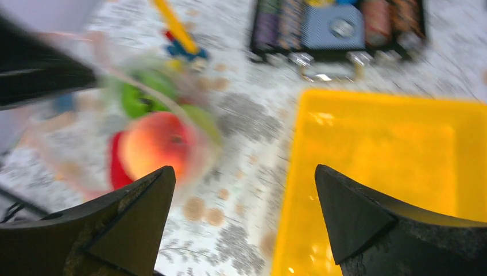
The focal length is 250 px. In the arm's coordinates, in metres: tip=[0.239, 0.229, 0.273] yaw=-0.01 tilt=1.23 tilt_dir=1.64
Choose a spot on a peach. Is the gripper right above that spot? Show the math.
Peach: pixel (154, 143)
Where the gripper would land: (280, 204)
Offset right in the picture ≈ -0.098 m
Offset up in the picture ≈ 0.043 m
Picture right, in the arm's axes = (cos(yaw), sin(yaw)) = (cos(-0.01), sin(-0.01)) = (1.000, -0.010)
Picture up, in the arm's axes = (-sin(yaw), cos(yaw)) = (0.010, 1.000)
Move = offset right * picture right + offset up * picture up = -0.098 * (1.000, -0.010) + 0.043 * (0.010, 1.000) = (-0.098, 0.044) m
Target = tip + move = (0.239, 0.229) + (-0.098, 0.044) = (0.141, 0.273) m
Length of the move = sqrt((-0.098)^2 + 0.044^2) = 0.107 m
Lined up (within 0.02 m)? 0.107 >= 0.02, so no
